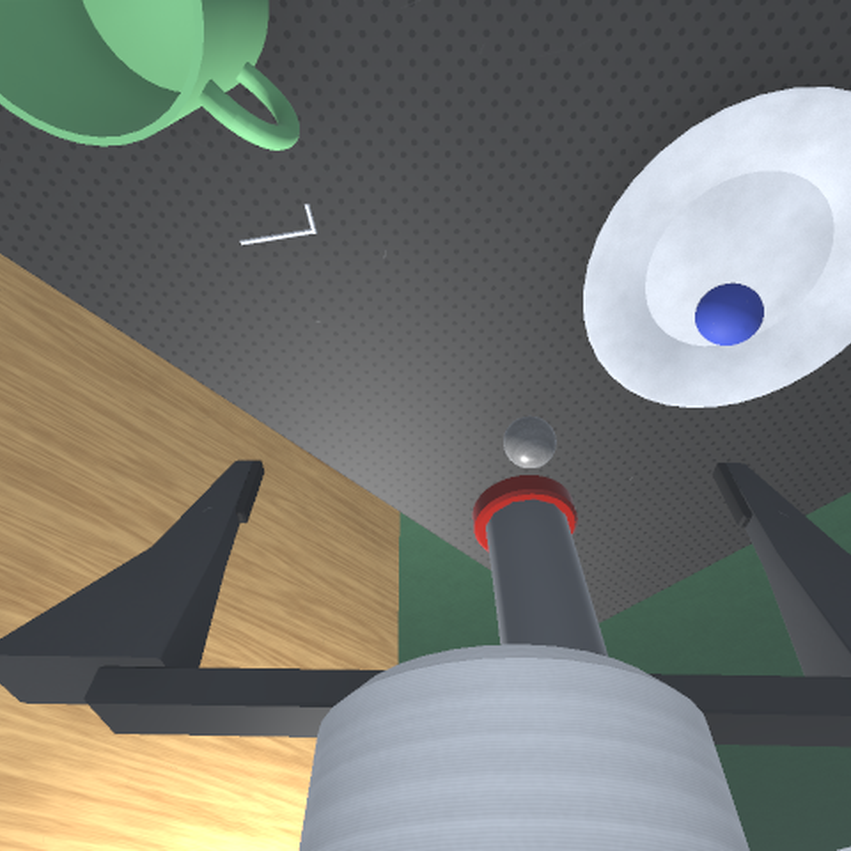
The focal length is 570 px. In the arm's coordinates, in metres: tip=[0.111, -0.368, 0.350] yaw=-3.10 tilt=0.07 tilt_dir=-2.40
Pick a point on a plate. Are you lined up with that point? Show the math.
Plate: pixel (765, 224)
Spot straight below the gripper: (438, 180)
Offset right in the picture ≈ 0.202 m
Offset up in the picture ≈ -0.030 m
Picture right, in the arm's axes = (cos(yaw), sin(yaw)) = (cos(-3.10), sin(-3.10)) = (-0.999, -0.042)
Picture up, in the arm's axes = (-sin(yaw), cos(yaw)) = (0.042, -0.999)
Move = offset right × picture right + offset up × picture up = 0.202 × (-0.999, -0.042) + (-0.030) × (0.042, -0.999) = (-0.203, 0.021) m
Target = tip + move = (0.111, -0.368) + (-0.203, 0.021) = (-0.092, -0.347) m
Length of the move = √((-0.203)² + 0.021²) = 0.204 m
Lined up (within 0.02 m)? 0.204 ≥ 0.02, so no
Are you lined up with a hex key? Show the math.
Hex key: pixel (286, 234)
Spot straight below the gripper: (438, 180)
Offset right in the picture ≈ -0.094 m
Offset up in the picture ≈ -0.029 m
Picture right, in the arm's axes = (cos(yaw), sin(yaw)) = (cos(-3.10), sin(-3.10)) = (-0.999, -0.042)
Picture up, in the arm's axes = (-sin(yaw), cos(yaw)) = (0.042, -0.999)
Move = offset right × picture right + offset up × picture up = -0.094 × (-0.999, -0.042) + (-0.029) × (0.042, -0.999) = (0.093, 0.033) m
Target = tip + move = (0.111, -0.368) + (0.093, 0.033) = (0.204, -0.335) m
Length of the move = √(0.093² + 0.033²) = 0.099 m
Lined up (within 0.02 m)? 0.099 ≥ 0.02, so no
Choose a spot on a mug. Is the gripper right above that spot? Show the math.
Mug: pixel (117, 64)
Spot straight below the gripper: (438, 180)
Offset right in the picture ≈ -0.161 m
Offset up in the picture ≈ 0.062 m
Picture right, in the arm's axes = (cos(yaw), sin(yaw)) = (cos(-3.10), sin(-3.10)) = (-0.999, -0.042)
Picture up, in the arm's axes = (-sin(yaw), cos(yaw)) = (0.042, -0.999)
Move = offset right × picture right + offset up × picture up = -0.161 × (-0.999, -0.042) + 0.062 × (0.042, -0.999) = (0.163, -0.055) m
Target = tip + move = (0.111, -0.368) + (0.163, -0.055) = (0.274, -0.423) m
Length of the move = √(0.163² + (-0.055)²) = 0.172 m
Lined up (within 0.02 m)? 0.172 ≥ 0.02, so no
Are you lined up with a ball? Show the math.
Ball: pixel (529, 442)
Spot straight below the gripper: (438, 180)
Offset right in the picture ≈ 0.063 m
Offset up in the picture ≈ -0.174 m
Picture right, in the arm's axes = (cos(yaw), sin(yaw)) = (cos(-3.10), sin(-3.10)) = (-0.999, -0.042)
Picture up, in the arm's axes = (-sin(yaw), cos(yaw)) = (0.042, -0.999)
Move = offset right × picture right + offset up × picture up = 0.063 × (-0.999, -0.042) + (-0.174) × (0.042, -0.999) = (-0.070, 0.171) m
Target = tip + move = (0.111, -0.368) + (-0.070, 0.171) = (0.041, -0.197) m
Length of the move = √((-0.070)² + 0.171²) = 0.185 m
Lined up (within 0.02 m)? 0.185 ≥ 0.02, so no
